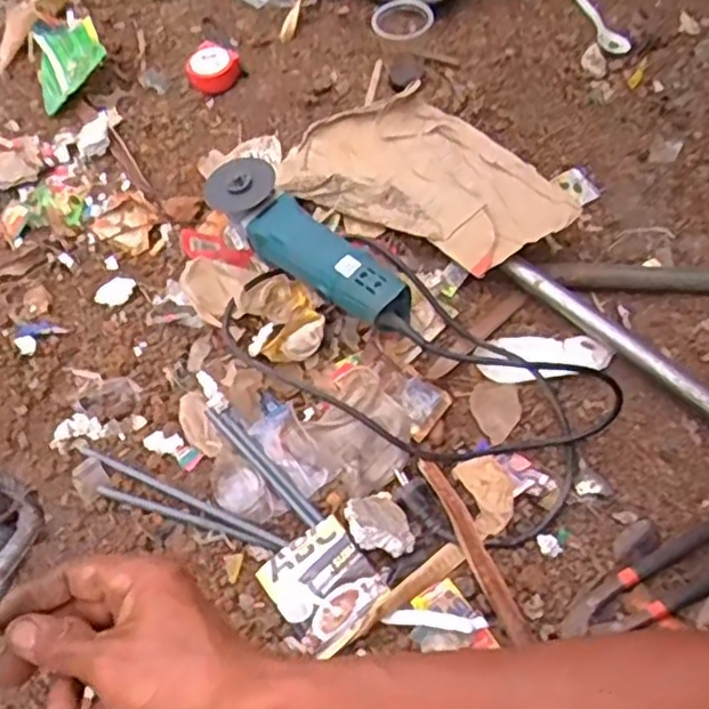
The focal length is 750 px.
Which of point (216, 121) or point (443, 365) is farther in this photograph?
point (216, 121)

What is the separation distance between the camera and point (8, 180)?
2.841 feet

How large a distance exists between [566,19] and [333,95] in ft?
1.111

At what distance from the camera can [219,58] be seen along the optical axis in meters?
0.956

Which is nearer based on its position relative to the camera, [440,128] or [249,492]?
[249,492]

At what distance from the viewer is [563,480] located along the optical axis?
26.71 inches

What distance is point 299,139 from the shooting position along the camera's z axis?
3.024 feet

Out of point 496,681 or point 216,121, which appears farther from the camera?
point 216,121

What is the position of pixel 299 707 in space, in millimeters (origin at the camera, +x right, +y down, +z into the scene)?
(-24, 156, 329)

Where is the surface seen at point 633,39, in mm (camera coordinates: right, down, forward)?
(367, -415, 1005)

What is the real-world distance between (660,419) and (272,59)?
66.0cm

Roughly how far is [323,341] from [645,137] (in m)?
0.487

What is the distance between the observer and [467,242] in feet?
2.533

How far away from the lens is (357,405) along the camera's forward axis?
0.694 metres

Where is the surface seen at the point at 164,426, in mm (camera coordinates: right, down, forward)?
(-181, 69, 713)

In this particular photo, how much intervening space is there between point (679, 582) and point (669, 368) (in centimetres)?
20.2

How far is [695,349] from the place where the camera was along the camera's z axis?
0.753 m

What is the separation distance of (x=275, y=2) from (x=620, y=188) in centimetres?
53.6

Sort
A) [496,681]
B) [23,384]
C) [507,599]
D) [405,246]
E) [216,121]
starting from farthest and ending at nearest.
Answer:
[216,121]
[405,246]
[23,384]
[507,599]
[496,681]

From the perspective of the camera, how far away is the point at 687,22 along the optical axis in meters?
1.021

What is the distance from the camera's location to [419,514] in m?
0.654

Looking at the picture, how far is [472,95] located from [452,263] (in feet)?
0.927

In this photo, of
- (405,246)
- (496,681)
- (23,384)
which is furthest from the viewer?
(405,246)
